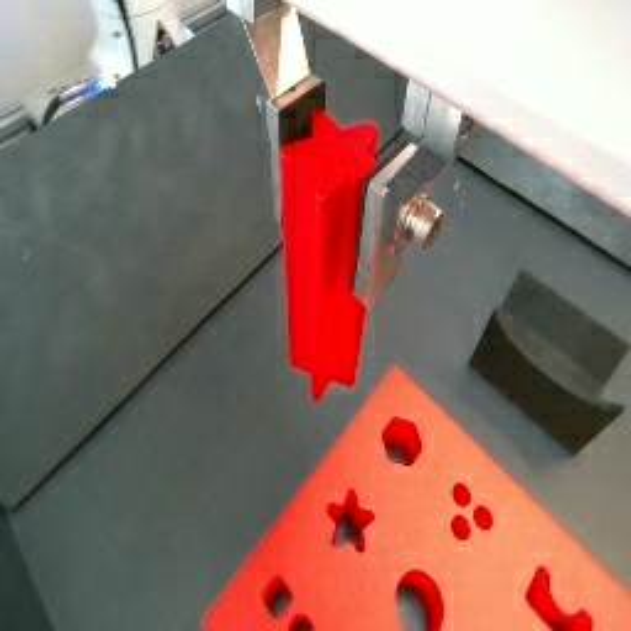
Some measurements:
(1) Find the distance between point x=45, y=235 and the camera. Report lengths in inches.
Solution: 12.6 inches
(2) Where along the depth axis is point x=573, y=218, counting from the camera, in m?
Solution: 0.513 meters
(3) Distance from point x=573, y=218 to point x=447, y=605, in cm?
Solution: 43.0 centimeters
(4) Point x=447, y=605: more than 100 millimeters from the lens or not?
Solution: yes
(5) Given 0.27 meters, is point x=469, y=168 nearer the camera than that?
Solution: no
